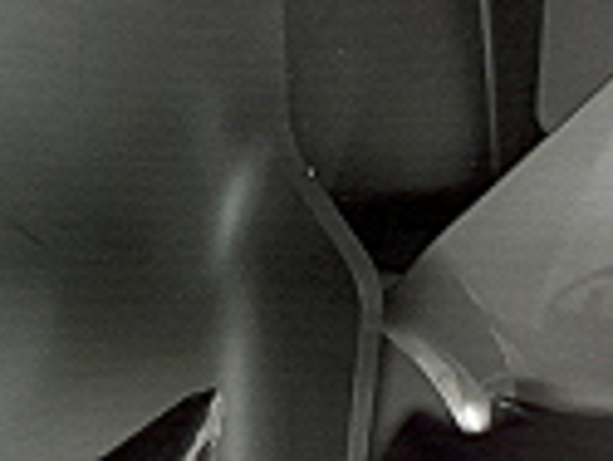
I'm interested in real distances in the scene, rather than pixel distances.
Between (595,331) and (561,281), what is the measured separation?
0.016 m

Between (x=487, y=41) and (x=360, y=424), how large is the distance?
0.851 feet

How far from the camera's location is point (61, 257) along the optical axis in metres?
0.128

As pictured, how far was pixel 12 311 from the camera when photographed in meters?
0.121

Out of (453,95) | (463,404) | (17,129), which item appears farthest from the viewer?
(453,95)

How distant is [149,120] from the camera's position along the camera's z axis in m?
0.142

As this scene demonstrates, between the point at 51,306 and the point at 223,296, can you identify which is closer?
the point at 51,306

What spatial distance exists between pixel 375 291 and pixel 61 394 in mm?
107

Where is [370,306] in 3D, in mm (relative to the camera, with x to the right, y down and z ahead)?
(21, 26, 152)

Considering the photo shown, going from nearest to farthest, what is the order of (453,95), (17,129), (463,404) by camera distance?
(17,129), (463,404), (453,95)

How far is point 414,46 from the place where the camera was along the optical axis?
0.259 m

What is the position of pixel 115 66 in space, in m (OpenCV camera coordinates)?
(-0.059, -0.051, 0.133)

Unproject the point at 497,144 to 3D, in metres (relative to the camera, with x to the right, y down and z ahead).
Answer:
(0.127, -0.057, 0.308)

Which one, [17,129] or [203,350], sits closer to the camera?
[17,129]

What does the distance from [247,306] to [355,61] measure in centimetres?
14.1

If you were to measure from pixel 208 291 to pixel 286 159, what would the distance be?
2.29 inches

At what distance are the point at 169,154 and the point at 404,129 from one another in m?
0.156

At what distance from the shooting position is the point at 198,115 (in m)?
0.152

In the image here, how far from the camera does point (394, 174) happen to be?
26.1 cm

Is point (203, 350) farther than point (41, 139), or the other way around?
point (203, 350)

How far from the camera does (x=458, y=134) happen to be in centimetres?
29.2

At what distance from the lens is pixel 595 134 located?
12.9 centimetres

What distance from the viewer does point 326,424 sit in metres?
0.166
